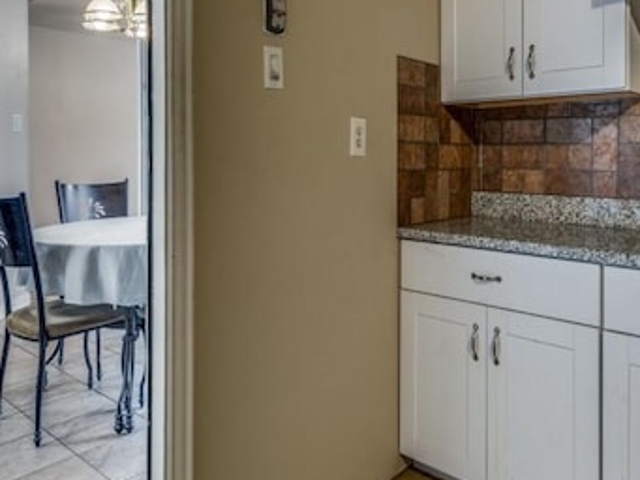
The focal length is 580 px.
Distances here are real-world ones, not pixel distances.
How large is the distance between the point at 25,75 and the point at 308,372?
364cm

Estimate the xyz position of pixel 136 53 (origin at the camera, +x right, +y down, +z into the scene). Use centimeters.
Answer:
(-222, -230, 710)

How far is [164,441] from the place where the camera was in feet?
4.62

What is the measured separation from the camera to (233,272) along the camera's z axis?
150 centimetres

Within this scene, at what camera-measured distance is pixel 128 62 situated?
715 centimetres

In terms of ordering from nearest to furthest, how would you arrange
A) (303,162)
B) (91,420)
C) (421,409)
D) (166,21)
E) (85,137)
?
(166,21), (303,162), (421,409), (91,420), (85,137)

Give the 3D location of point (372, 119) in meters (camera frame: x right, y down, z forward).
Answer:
(0.17, -0.40, 1.85)

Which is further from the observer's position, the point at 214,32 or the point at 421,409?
the point at 421,409

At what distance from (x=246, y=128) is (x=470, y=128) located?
3.80 ft

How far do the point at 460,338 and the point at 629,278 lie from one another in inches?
22.7

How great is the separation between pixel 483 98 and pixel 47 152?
5882 millimetres

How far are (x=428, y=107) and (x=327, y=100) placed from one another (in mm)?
548

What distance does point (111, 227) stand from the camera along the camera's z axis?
9.86ft

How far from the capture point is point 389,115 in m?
1.92

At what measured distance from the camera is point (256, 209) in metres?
1.53

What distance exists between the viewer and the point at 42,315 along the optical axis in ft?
8.13

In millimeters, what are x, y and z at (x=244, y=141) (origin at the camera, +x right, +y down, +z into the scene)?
(-187, -256, 1485)

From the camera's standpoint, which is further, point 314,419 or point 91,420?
point 91,420

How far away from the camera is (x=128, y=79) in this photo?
7194 mm

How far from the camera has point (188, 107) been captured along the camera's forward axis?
1.34m

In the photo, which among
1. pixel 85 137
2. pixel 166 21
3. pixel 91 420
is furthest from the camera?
pixel 85 137

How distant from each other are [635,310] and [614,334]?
89mm
